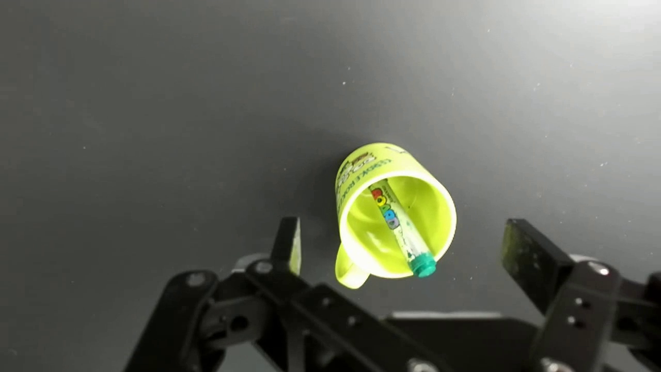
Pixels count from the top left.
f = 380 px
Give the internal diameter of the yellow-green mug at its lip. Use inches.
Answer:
3.1 inches
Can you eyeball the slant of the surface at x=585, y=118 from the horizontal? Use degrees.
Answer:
0 deg
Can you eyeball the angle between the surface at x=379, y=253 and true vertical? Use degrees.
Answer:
6 deg
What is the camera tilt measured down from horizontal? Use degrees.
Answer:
71 deg
